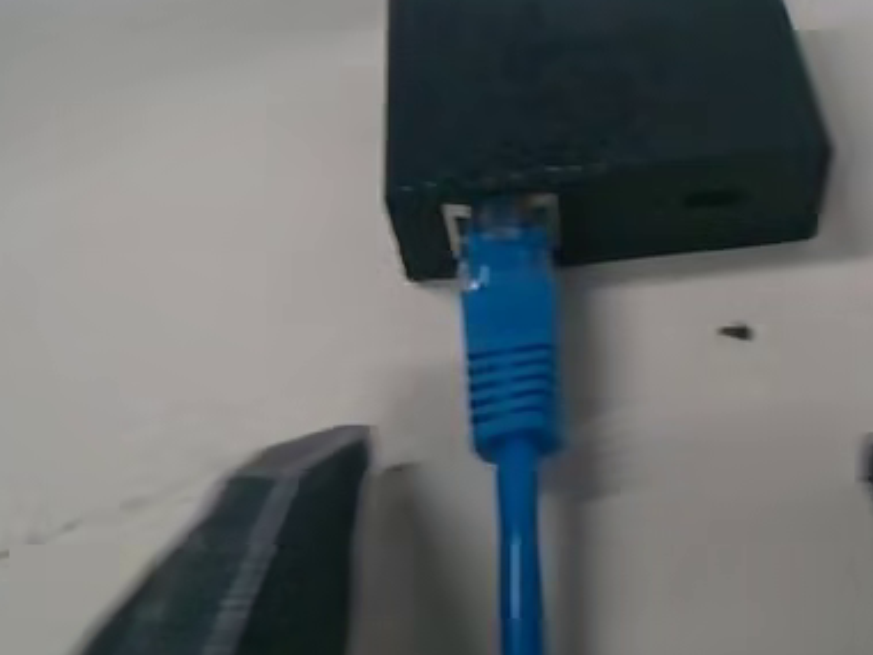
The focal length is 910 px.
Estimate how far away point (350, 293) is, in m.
0.118
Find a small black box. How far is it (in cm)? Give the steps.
Location: (630, 83)
Edge pixels: (388, 125), (808, 81)
Size in the image = sqrt((808 - 388)^2 + (125 - 81)^2) = 422 px
Physical size: about 5.3 cm
Depth = focal length * physical size / size in the image = 910 * 5.3 / 422 = 11.4 cm
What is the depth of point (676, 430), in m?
0.107
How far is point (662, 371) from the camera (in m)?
0.111
